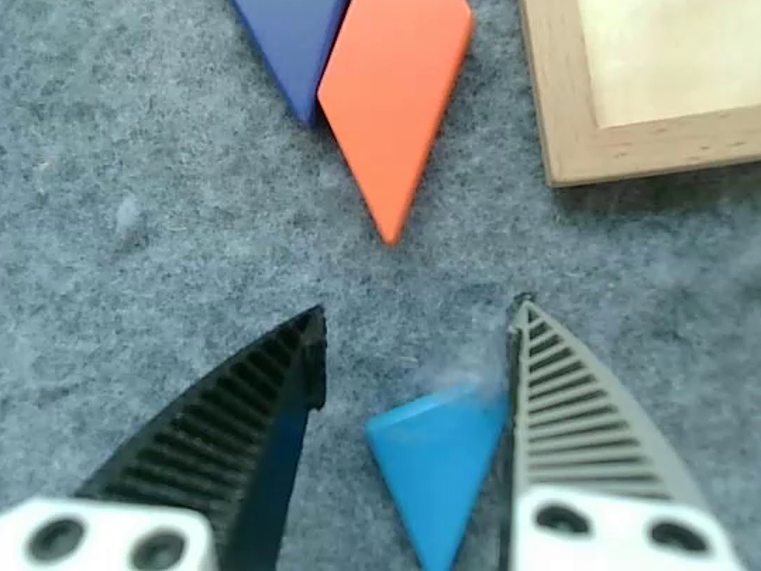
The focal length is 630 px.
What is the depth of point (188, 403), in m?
0.096
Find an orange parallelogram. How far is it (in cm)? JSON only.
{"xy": [402, 41], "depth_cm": 12.4}
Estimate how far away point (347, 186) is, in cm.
13.4
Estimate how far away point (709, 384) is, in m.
0.120
